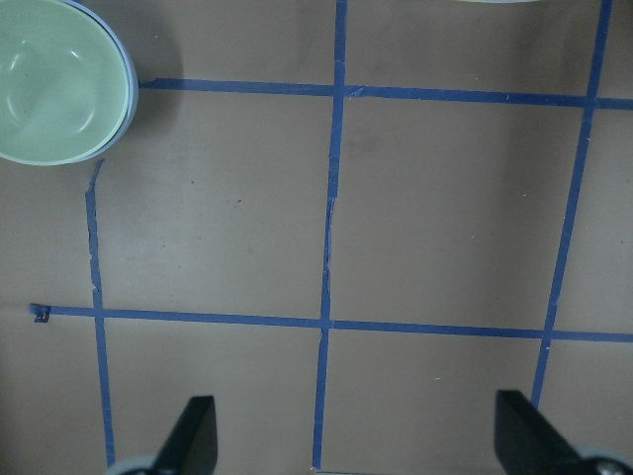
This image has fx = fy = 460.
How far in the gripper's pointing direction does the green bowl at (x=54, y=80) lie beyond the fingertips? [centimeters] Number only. 28.9
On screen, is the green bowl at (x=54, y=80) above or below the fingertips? above
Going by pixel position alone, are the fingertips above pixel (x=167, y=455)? yes
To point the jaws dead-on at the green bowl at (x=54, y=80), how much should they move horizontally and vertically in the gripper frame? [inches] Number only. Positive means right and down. -10.2, -6.8
